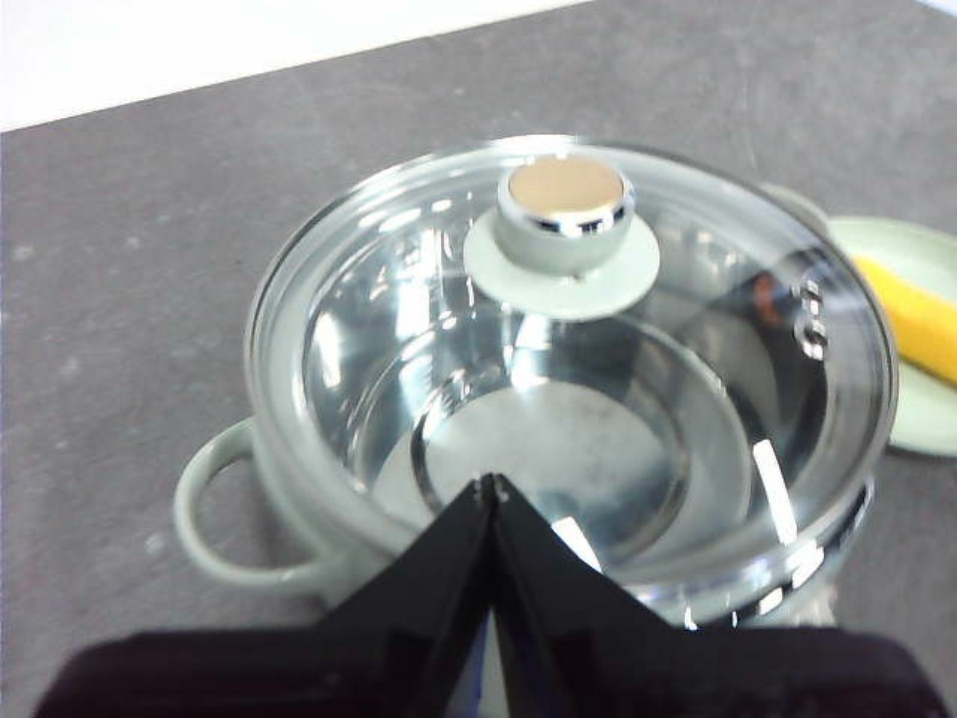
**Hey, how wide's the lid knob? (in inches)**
around 1.7 in

